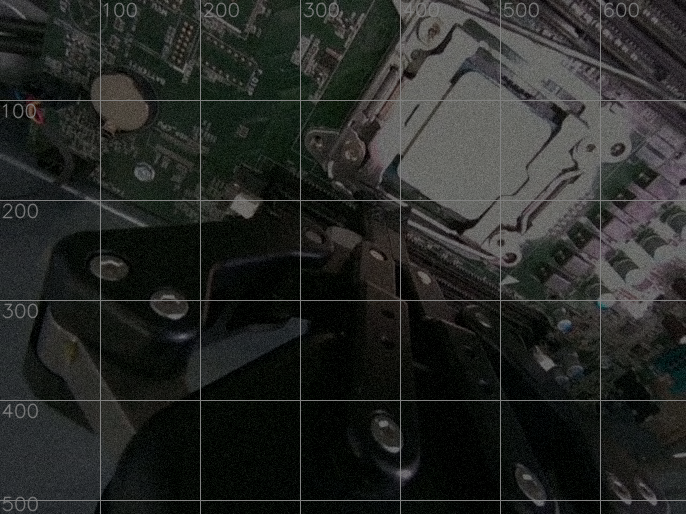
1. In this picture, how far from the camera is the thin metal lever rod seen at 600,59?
~13.6 cm
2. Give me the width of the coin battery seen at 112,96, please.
~2.3 cm
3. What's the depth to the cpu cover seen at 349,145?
~15.0 cm
